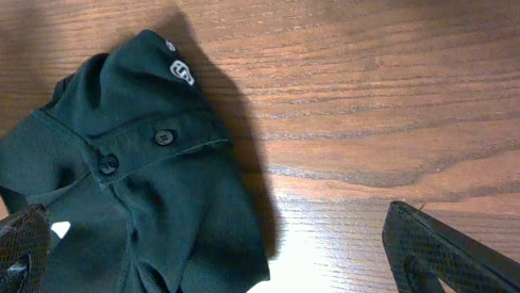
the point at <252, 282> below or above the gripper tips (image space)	below
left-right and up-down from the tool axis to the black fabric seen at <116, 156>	left by 2.9 inches, down by 2.7 inches
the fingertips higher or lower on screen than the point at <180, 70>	lower
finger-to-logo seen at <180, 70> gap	7.3 inches
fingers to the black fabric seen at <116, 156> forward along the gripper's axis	5.6 inches
